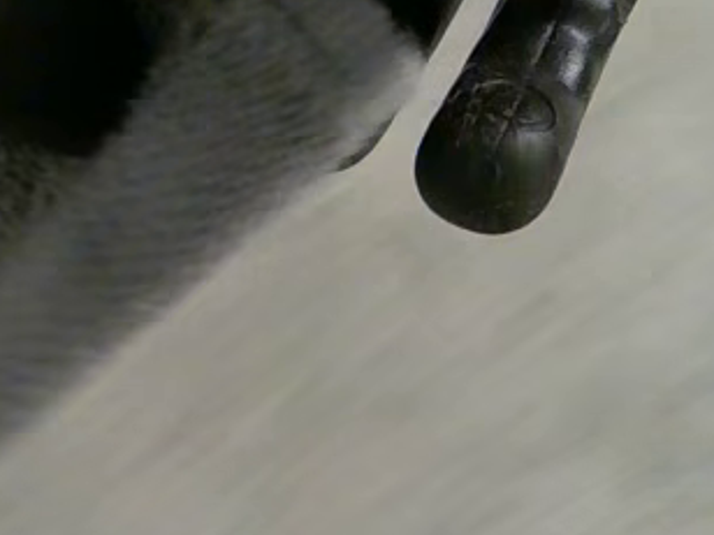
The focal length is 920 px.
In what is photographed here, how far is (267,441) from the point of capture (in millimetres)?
567

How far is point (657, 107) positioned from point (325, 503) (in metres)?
0.313

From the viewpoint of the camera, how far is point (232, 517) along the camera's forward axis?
565 mm

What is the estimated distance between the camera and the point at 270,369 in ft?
1.864

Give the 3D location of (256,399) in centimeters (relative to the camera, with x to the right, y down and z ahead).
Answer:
(-6.3, 8.2, 56.7)

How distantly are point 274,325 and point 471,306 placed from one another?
0.394 ft

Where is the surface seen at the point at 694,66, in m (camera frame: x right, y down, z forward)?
(0.200, -0.122, 0.586)

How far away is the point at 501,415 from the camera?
57.6cm

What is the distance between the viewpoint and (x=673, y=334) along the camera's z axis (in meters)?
0.582

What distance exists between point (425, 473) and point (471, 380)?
0.206 feet

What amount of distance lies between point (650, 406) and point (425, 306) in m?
0.143

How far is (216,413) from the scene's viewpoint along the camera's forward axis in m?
0.566

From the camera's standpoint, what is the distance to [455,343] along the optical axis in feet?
1.886

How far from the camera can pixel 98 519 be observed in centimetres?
56.0

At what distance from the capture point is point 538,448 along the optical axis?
57.6cm

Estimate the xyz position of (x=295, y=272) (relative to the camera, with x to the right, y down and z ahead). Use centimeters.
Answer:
(-3.9, 0.3, 57.0)

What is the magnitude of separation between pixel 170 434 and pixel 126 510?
56 mm

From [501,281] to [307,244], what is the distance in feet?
0.392
